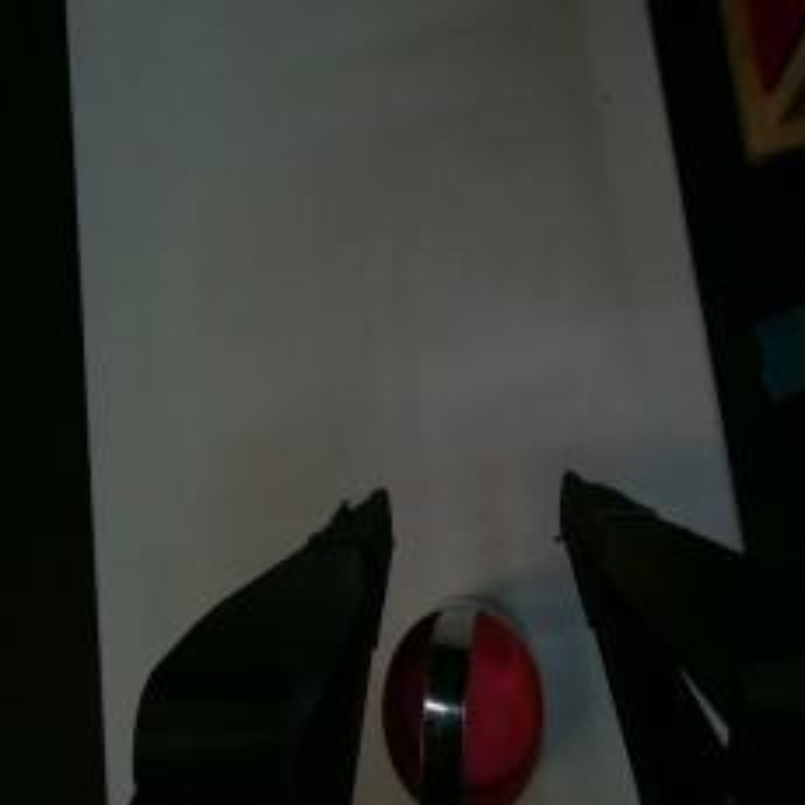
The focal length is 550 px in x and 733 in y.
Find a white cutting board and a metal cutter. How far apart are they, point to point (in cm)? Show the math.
White cutting board: at (351, 281), depth ≈ 22.0 cm
Metal cutter: at (456, 726), depth ≈ 14.2 cm
Gap in the image plane ≈ 11.2 cm
Depth gap = 22.0 - 14.2 = 7.8 cm
Distance = sqrt(gap in the image plane^2 + depth gap^2) = sqrt(11.2^2 + 7.8^2) = 13.6 cm
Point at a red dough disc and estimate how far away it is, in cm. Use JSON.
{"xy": [498, 701], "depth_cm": 18.4}
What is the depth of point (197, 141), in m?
0.236
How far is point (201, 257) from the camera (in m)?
0.231
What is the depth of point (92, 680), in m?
0.222
